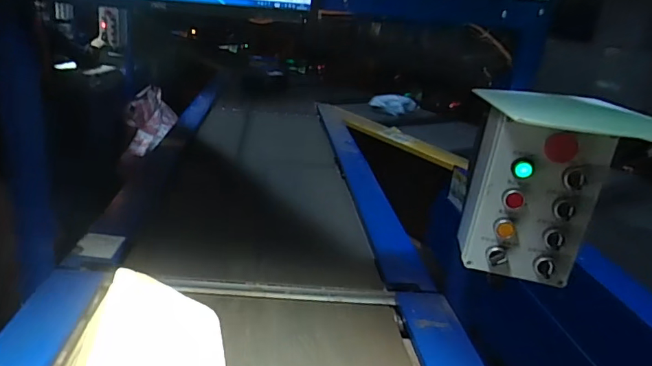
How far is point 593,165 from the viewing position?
653mm

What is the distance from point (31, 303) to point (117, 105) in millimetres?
1927

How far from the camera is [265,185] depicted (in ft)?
4.958

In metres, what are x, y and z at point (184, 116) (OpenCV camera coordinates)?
(-0.679, -0.318, 2.129)

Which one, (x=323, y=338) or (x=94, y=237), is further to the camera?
(x=94, y=237)

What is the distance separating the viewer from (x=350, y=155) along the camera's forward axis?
6.220 feet

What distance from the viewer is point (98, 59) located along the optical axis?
2479mm

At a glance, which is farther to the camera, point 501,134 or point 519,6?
point 519,6

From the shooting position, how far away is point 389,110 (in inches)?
113.15

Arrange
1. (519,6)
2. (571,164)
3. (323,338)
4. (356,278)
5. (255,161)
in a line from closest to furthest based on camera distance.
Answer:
(571,164) < (519,6) < (323,338) < (356,278) < (255,161)

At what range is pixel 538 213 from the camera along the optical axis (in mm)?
696

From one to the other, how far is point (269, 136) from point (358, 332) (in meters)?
1.256

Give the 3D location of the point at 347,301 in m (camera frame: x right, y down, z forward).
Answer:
(0.043, 0.257, 1.022)

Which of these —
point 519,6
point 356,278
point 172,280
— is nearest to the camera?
point 519,6

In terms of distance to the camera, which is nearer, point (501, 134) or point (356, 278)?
point (501, 134)

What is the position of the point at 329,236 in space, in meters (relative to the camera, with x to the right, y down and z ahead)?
(0.006, 0.143, 1.246)

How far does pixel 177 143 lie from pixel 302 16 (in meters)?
1.134

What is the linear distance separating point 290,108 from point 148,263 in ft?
5.864

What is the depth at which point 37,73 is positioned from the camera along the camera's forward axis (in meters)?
2.351

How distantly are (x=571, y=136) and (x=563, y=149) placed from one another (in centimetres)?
2.0

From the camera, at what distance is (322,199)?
1.458 m

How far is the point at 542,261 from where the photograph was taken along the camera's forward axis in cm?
71.1

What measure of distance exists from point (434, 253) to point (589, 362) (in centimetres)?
97.6
